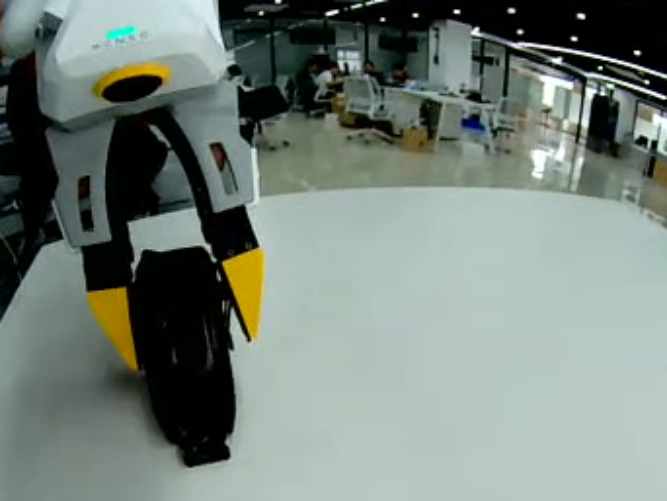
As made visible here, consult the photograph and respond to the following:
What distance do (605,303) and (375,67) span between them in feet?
19.901

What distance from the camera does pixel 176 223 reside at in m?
0.520

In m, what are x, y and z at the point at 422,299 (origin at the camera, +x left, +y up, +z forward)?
(-0.070, -0.036, 0.318)

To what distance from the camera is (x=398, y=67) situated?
5.763m

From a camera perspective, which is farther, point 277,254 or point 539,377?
point 277,254

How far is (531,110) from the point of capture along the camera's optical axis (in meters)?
5.298

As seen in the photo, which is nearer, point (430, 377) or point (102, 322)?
point (102, 322)

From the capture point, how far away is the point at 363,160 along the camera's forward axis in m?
3.599

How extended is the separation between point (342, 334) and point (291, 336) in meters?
0.034

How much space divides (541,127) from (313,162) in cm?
368.4

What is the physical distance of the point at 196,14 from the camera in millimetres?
141

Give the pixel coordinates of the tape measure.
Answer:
[188,347]

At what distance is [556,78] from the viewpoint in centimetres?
507.5

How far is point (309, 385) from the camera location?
0.754 ft

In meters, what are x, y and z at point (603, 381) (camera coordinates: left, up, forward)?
(-0.198, -0.078, 0.241)

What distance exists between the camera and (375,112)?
14.911ft

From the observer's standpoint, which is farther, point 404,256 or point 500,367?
point 404,256

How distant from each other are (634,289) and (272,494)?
42.7cm
